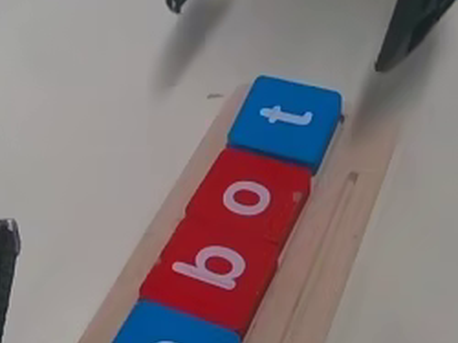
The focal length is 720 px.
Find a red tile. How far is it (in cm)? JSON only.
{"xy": [211, 274], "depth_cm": 20.0}
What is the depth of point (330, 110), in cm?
24.1
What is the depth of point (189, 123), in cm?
25.6
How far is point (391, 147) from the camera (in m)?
0.237
